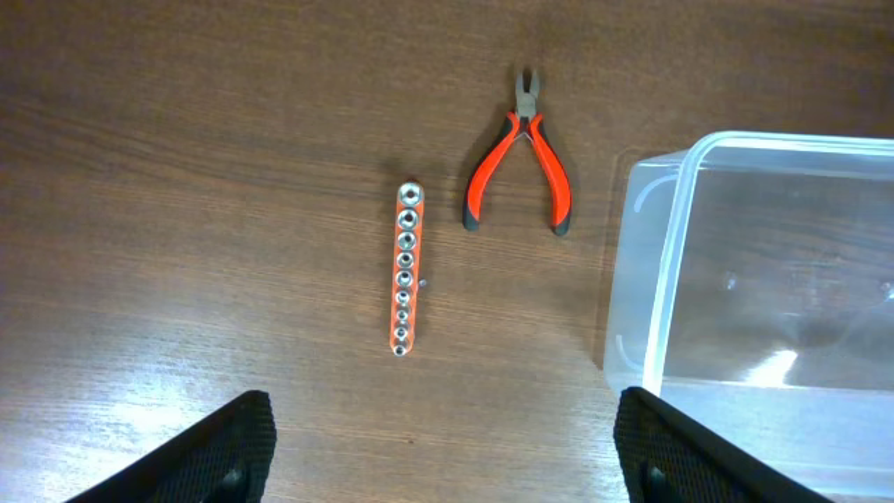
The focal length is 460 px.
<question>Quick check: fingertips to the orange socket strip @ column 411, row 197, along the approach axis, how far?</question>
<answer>8.4 in</answer>
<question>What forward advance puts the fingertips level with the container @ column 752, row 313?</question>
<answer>8.2 in</answer>
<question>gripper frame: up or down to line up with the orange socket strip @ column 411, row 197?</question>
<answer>down</answer>
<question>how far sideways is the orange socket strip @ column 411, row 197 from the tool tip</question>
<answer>left 0.9 in</answer>
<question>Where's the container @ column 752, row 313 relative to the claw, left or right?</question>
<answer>right</answer>
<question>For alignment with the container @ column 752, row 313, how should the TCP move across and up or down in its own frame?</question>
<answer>right 8.9 in; down 4.5 in</answer>
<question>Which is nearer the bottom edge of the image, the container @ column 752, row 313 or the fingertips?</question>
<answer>the fingertips</answer>
